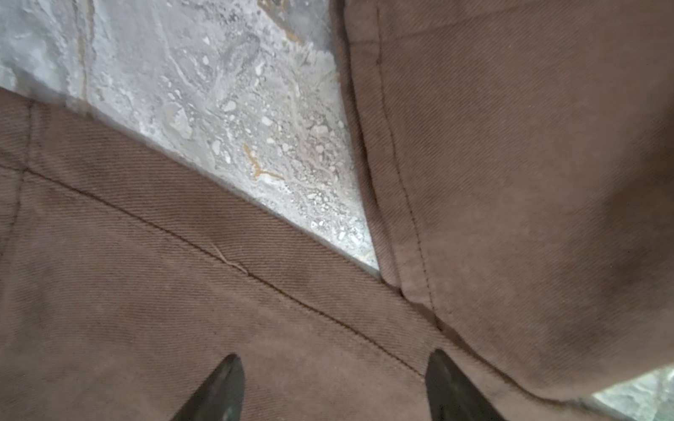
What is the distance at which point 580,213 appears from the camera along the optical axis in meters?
0.135

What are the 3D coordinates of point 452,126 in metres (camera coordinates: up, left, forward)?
(0.034, -0.051, 0.124)

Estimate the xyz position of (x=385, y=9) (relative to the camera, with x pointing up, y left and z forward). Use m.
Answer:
(0.075, -0.019, 0.113)

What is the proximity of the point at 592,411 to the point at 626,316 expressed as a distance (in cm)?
6.4

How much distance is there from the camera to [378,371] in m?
0.150

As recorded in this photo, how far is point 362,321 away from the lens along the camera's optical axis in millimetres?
143

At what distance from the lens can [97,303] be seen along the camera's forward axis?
132 millimetres

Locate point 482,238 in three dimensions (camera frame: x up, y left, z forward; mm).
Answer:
(-13, -69, 136)

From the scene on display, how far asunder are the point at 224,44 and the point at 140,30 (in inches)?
1.27

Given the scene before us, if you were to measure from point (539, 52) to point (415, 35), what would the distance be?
5.3 centimetres

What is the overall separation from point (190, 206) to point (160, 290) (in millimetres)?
41

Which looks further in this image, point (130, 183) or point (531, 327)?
point (531, 327)

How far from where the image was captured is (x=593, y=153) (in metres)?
0.129

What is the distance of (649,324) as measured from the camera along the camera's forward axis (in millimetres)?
136

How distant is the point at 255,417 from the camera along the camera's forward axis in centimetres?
15.1

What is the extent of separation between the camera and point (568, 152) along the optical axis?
0.129 m

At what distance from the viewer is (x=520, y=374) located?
0.155 metres

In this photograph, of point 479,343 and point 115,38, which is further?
point 479,343

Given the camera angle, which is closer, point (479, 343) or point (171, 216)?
point (171, 216)

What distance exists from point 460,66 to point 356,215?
74mm

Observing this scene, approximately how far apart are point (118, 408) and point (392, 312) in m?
0.148
